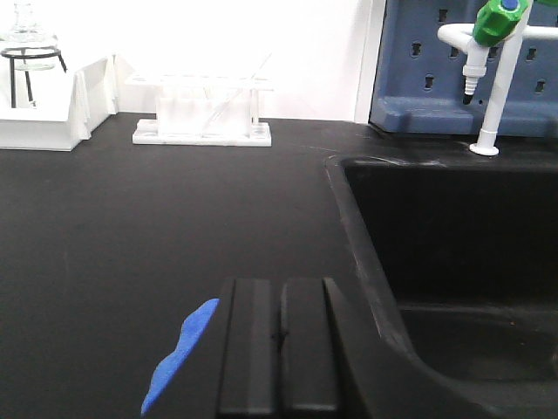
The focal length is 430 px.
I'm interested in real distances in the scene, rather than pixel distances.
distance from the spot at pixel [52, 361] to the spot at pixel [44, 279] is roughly 10 cm
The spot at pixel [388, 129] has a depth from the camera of 75 cm.
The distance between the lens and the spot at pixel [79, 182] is 54 cm.
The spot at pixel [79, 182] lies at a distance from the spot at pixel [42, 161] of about 9 cm.
